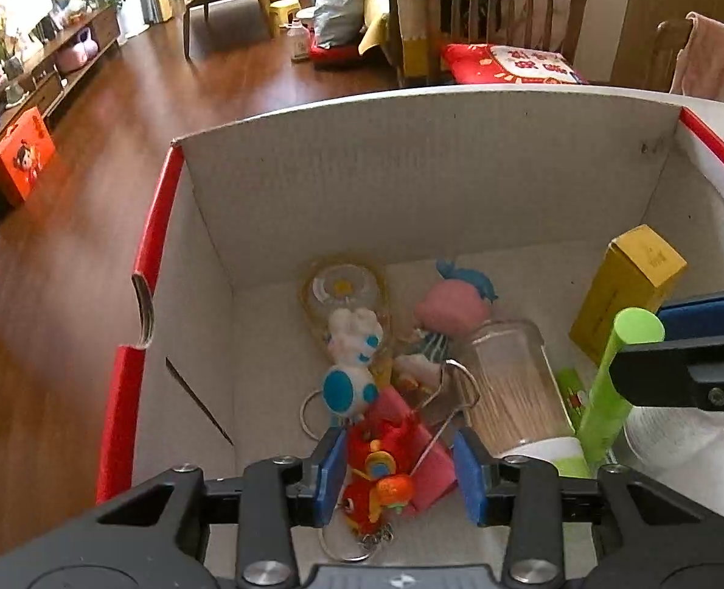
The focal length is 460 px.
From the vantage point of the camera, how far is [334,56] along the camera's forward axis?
2161mm

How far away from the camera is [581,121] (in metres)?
0.21

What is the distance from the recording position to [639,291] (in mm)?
173

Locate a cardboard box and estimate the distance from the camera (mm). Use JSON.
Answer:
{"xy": [437, 191], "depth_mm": 238}

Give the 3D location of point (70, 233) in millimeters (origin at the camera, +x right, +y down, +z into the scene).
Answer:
(-1178, -265, 1559)

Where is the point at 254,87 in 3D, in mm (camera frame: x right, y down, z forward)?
(-581, -1090, 2184)

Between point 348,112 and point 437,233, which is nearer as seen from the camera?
point 348,112

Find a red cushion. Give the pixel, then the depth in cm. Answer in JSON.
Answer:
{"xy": [519, 64], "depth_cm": 91.1}

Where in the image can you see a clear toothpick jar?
(512, 392)

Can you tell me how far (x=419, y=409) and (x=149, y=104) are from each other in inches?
104.13

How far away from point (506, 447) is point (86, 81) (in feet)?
12.38

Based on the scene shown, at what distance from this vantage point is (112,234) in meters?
1.52

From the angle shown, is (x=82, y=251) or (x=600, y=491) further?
(x=82, y=251)

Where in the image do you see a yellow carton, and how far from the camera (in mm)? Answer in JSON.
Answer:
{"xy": [628, 288], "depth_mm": 179}

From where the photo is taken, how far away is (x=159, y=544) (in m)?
0.06

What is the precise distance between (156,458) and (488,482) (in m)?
0.09

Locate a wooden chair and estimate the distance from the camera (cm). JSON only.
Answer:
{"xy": [502, 14], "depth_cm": 142.1}

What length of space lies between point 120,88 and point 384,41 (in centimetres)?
187.2

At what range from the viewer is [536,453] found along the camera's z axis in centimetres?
15.3

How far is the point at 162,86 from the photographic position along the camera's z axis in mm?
2377

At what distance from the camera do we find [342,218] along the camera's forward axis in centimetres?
24.3

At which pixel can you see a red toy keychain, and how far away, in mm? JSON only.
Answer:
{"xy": [376, 481], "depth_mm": 173}

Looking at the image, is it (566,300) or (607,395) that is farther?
(566,300)
